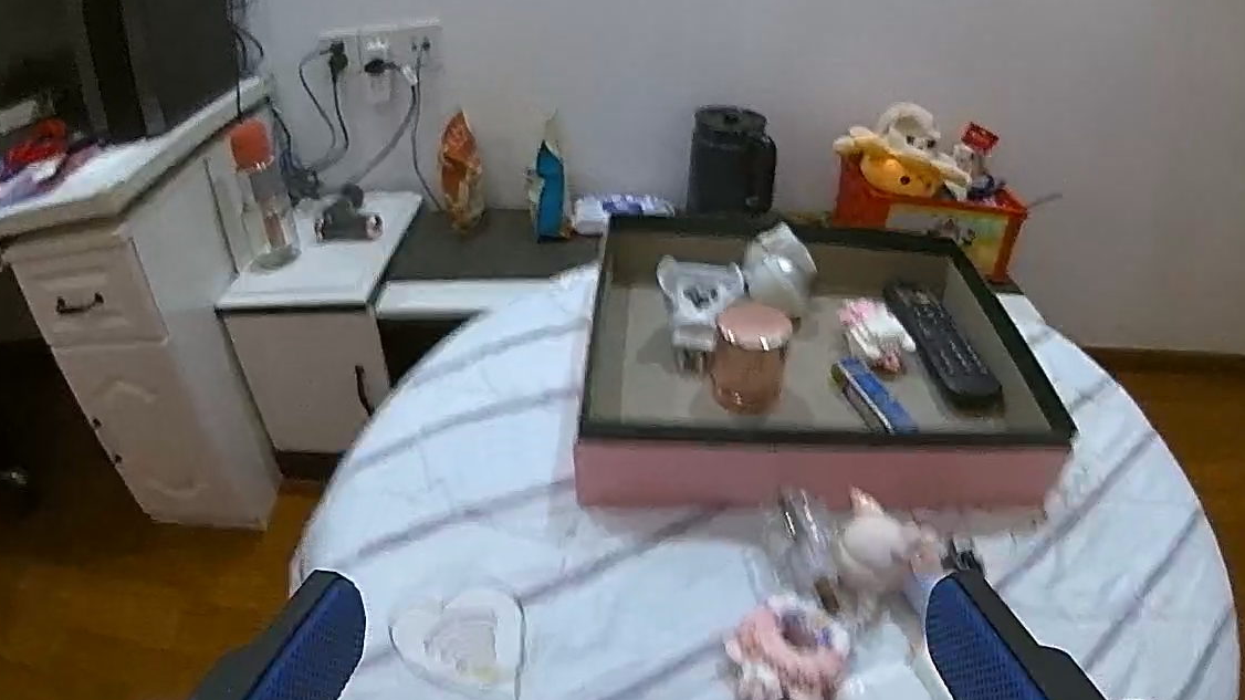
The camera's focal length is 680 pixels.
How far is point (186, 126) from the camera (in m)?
0.884
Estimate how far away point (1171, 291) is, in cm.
149.7
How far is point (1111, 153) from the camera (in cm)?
125.6
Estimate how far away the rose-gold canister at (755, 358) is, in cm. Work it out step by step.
Actual span ≈ 4.3 cm
Opposite edges: (713, 350), (784, 364)
Span in pixels = √((784 − 713)² + (364 − 350)²) = 72 px
Depth = focal length × actual span ÷ span in pixels = 680 × 4.3 ÷ 72 = 40.6 cm
